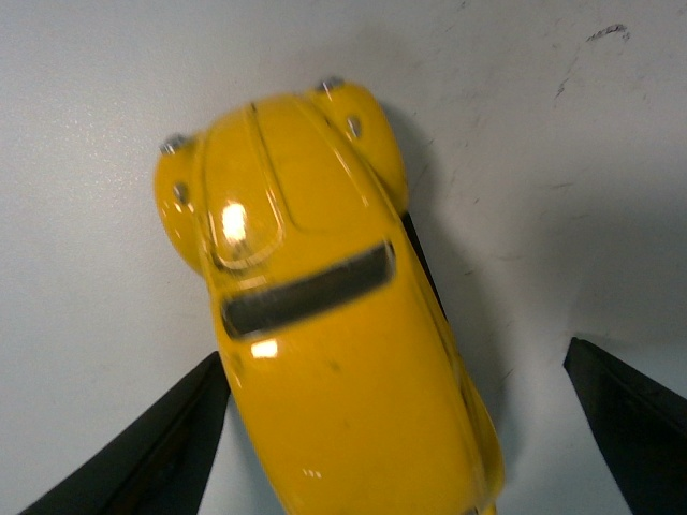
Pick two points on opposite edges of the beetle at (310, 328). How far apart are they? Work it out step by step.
Real size: about 4.1 cm
Endpoints: (222, 359), (431, 287)
Size in pixels = sqrt((431 - 222)^2 + (359 - 287)^2) = 221 px
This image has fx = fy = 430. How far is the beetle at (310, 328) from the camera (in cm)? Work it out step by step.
Depth = focal length * real size / size in pixels = 430 * 4.1 / 221 = 8.0 cm
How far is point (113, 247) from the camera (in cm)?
10.4
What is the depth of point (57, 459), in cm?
11.2
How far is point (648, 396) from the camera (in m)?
0.077
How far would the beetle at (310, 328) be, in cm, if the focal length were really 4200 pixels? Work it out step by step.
Depth = focal length * real size / size in pixels = 4200 * 4.1 / 221 = 77.9 cm
